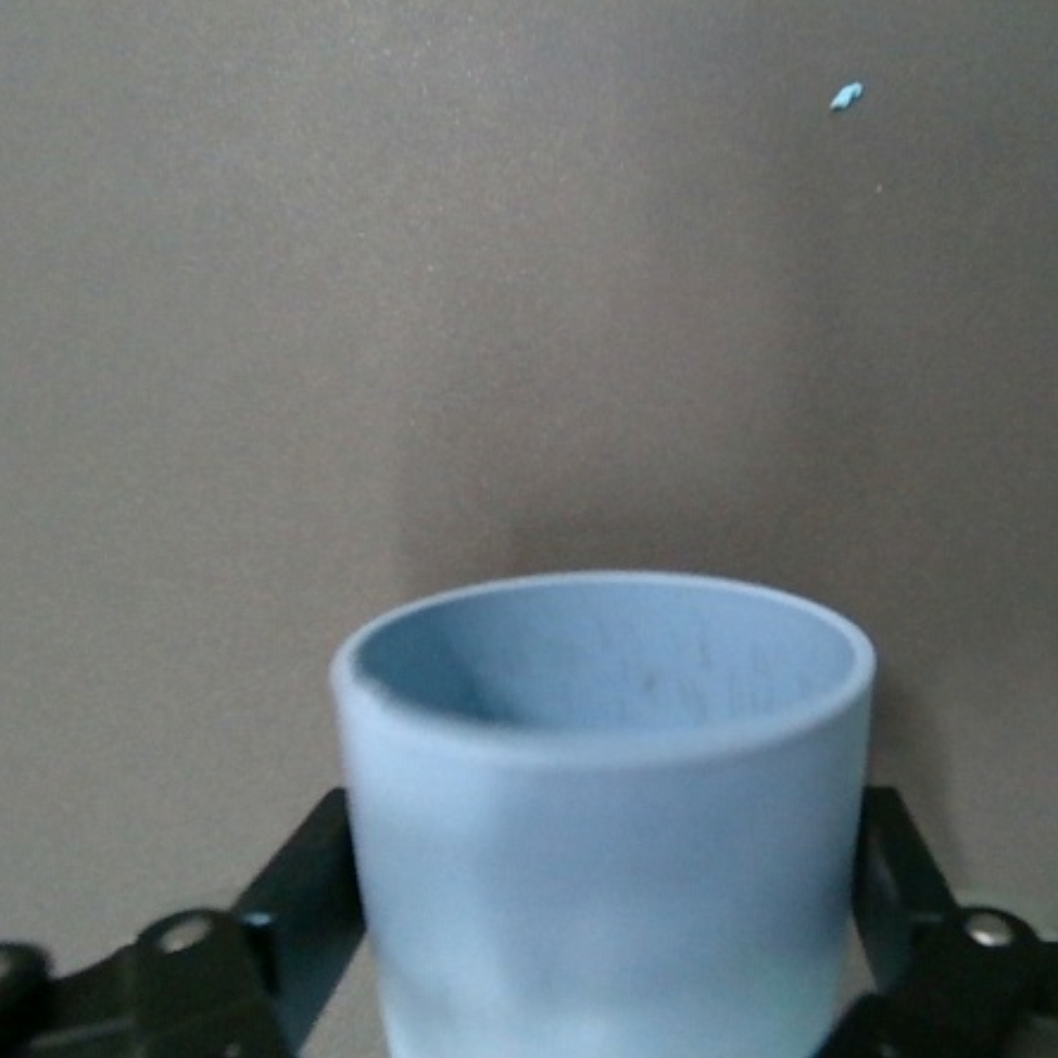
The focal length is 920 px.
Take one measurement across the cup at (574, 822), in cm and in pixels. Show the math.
Real size ≈ 6.9 cm
Endpoints: (353, 822), (857, 822)
Apparent size = 857 − 353 = 504 px
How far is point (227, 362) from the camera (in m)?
0.194
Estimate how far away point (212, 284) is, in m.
0.196
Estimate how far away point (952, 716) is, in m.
0.180
